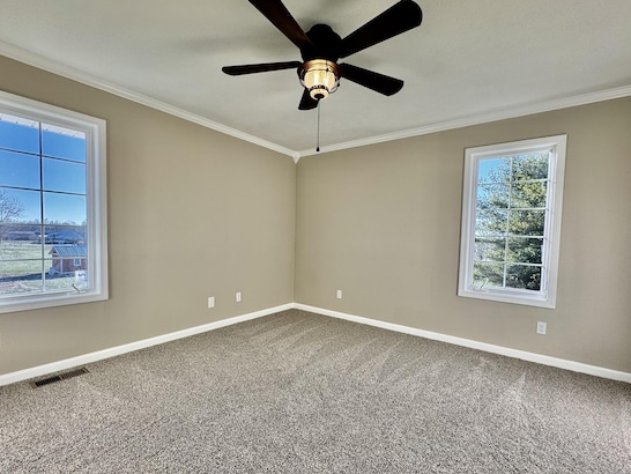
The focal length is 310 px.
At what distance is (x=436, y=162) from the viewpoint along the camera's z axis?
3674 mm

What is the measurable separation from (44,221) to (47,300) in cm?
66

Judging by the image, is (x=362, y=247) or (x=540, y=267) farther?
(x=362, y=247)

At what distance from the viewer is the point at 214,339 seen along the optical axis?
341cm

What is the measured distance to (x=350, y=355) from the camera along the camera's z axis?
308 centimetres

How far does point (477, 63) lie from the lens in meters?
2.39

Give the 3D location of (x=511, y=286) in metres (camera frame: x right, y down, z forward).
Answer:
(2.07, 0.53, 3.30)

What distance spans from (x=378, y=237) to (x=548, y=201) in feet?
5.89

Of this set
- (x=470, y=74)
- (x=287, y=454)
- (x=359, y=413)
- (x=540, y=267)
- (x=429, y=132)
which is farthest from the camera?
(x=429, y=132)

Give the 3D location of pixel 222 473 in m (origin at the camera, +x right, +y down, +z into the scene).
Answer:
(-0.47, 1.21, 1.50)

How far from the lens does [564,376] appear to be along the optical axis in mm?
2754

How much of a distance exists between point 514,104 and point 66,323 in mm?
4574

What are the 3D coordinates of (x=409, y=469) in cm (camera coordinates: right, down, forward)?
(49, 123, 157)

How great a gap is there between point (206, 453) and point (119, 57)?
280 centimetres

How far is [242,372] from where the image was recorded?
2.62m

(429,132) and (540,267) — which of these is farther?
(429,132)

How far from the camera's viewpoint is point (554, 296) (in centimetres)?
296

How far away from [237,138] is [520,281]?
3678 mm

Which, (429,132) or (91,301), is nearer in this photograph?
(91,301)

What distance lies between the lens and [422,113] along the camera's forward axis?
334 centimetres

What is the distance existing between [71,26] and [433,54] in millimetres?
2440

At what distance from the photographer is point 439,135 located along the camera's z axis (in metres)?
3.66

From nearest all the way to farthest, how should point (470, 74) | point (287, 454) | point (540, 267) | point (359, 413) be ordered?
1. point (287, 454)
2. point (359, 413)
3. point (470, 74)
4. point (540, 267)
